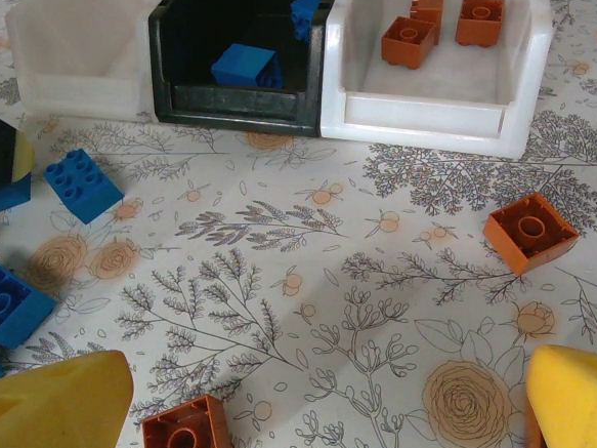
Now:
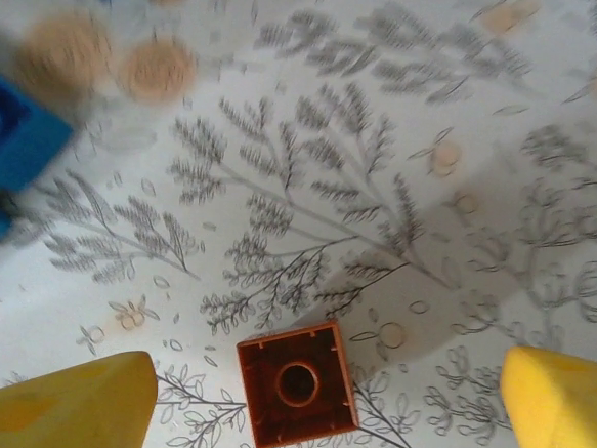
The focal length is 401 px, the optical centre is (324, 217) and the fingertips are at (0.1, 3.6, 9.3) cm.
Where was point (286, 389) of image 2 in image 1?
out of view
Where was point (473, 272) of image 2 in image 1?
[316, 355]
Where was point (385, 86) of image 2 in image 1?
[254, 246]
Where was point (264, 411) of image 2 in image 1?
out of view
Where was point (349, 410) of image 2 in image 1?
out of view
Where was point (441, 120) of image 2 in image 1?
[290, 261]
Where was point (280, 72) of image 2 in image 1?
[190, 249]
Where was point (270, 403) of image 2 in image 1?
out of view
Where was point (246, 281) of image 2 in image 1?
[162, 388]
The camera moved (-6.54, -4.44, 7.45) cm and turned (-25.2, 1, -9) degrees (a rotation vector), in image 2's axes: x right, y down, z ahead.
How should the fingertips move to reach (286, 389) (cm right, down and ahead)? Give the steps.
Same point in image 1: out of view, so can't triangulate
Depth by eye ≈ 12.2 cm
Right of the camera = (x - centre x) * depth / focal length = (286 - 324) * 12.2 / 401 = -1.2 cm
Down from the camera = (y - centre y) * depth / focal length = (389 - 217) * 12.2 / 401 = 5.2 cm
Offset = (right, down, depth) - fingertips = (-1.2, 5.2, 12.2) - (0.1, 3.6, 9.3) = (-1.3, 1.6, 2.9) cm
If I closed now, would that point be between the fingertips? no
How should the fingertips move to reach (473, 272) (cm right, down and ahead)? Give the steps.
Same point in image 1: (316, 355)
Lens distortion: small
With the camera's turn undone = (316, 355) rotated by (25.2, -1, 9) degrees = (303, 171)
Disparity in x = 303 - 473 = -170 px
Pixels from centre = 303 - 324 = -21 px
Depth = (focal length * move right - pixels from centre * move ahead) / disparity = (401 * (-6.54) - (-21) * 7.45) / (-170) = (-2622.54 - (-156.45)) / (-170) = -2466.09 / (-170) = 14.5 cm
Right of the camera = (x - centre x) * depth / focal length = (473 - 324) * 14.5 / 401 = 5.4 cm
Down from the camera = (y - centre y) * depth / focal length = (272 - 217) * 14.5 / 401 = 2.0 cm
Offset = (right, down, depth) - fingertips = (5.4, 2.0, 14.5) - (0.1, 3.6, 9.3) = (5.3, -1.6, 5.2) cm
If I closed now, would that point be between the fingertips? no
